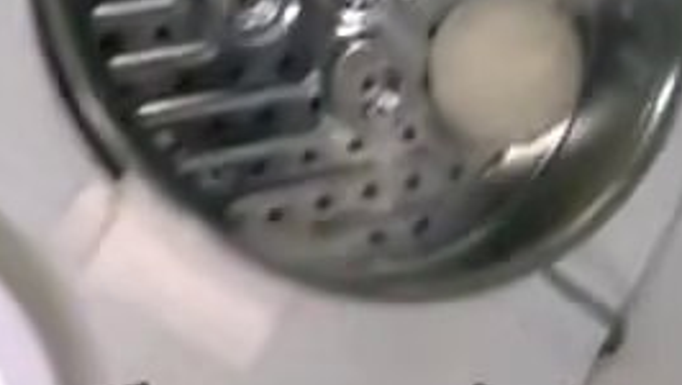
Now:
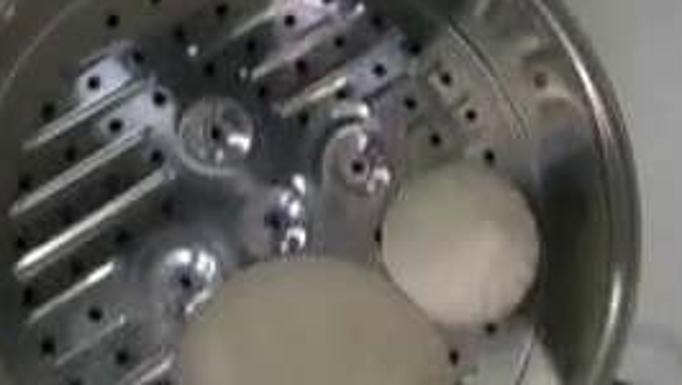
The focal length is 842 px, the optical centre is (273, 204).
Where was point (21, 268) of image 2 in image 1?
out of view
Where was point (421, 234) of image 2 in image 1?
[479, 33]
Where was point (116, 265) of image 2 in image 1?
out of view
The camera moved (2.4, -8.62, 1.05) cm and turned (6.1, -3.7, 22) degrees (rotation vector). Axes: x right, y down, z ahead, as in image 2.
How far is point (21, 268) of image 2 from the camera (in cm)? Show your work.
In image 1: out of view, so can't triangulate
Estimated depth ≈ 37.6 cm
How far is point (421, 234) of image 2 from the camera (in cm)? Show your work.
In image 1: (479, 33)
Lens distortion: small
With the camera's turn undone = (479, 33) rotated by (-6.1, 3.7, -22) degrees = (469, 47)
Disparity in y = 47 − 234 = -187 px
Pixels from centre = 47 − 204 = -157 px
Depth = (focal length × move down − pixels from centre × move ahead) / disparity = (842 × (-8.62) − (-157) × 1.05) / (-187) = (-7258.04 − (-164.85)) / (-187) = -7093.19 / (-187) = 37.9 cm
